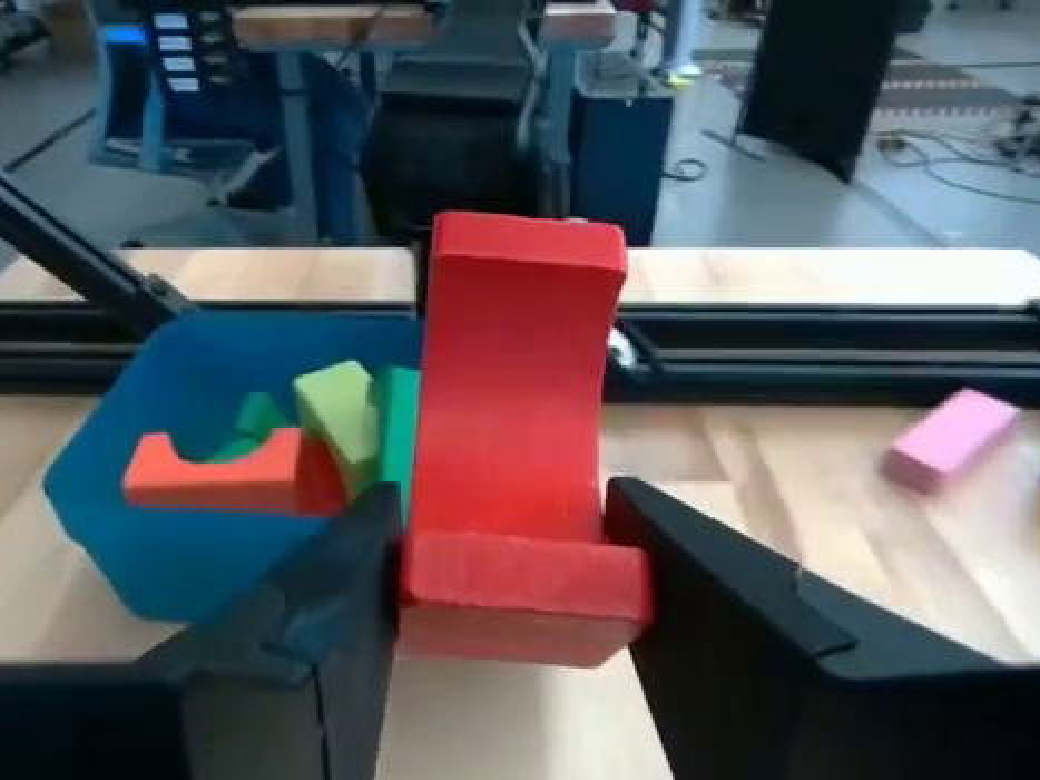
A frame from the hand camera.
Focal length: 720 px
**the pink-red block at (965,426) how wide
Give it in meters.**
Approx. 0.030 meters.

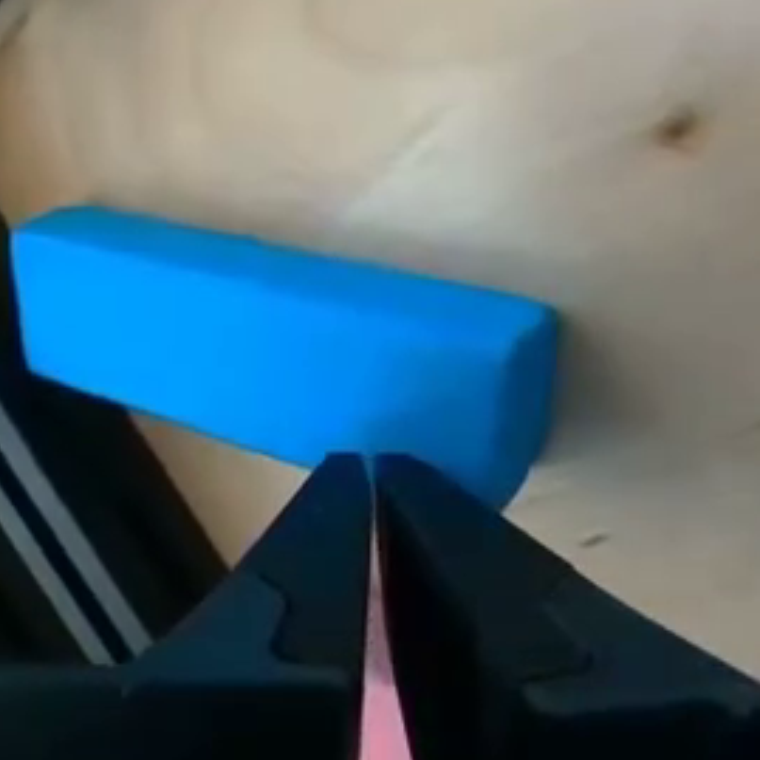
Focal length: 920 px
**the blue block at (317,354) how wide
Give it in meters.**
Approx. 0.027 meters.

